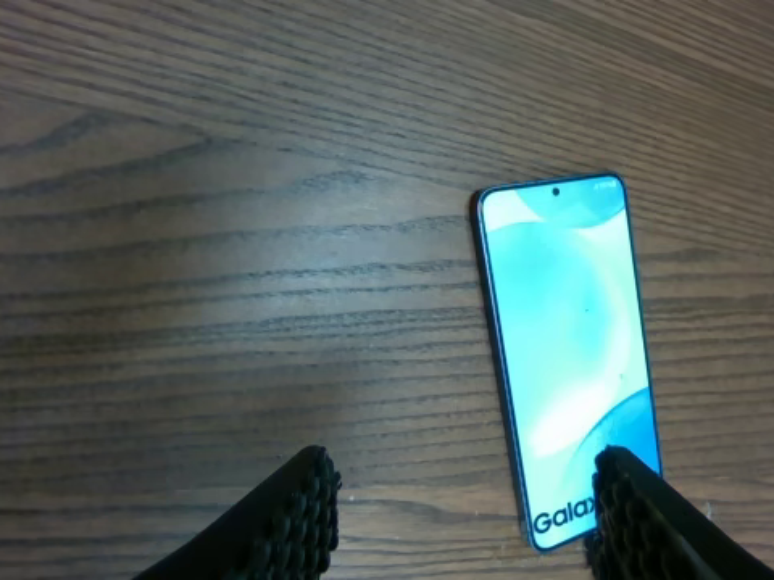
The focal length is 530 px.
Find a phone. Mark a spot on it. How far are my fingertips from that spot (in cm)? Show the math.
Where the fingertips would meet: pixel (445, 476), depth: about 9.5 cm
Phone: pixel (555, 252), depth: about 22.5 cm
Forward = object depth - fingertip depth = 22.5 - 9.5 = 13.0 cm
Right of the fingertips: about 4.6 cm
Down from the fingertips: about -5.0 cm
Straight-line distance = sqrt(forward^2 + right^2 + down^2) = sqrt(13.0^2 + 4.6^2 + (-5.0)^2) = 14.7 cm
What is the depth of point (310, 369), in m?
0.195
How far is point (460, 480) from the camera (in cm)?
22.0
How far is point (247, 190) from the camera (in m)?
0.186
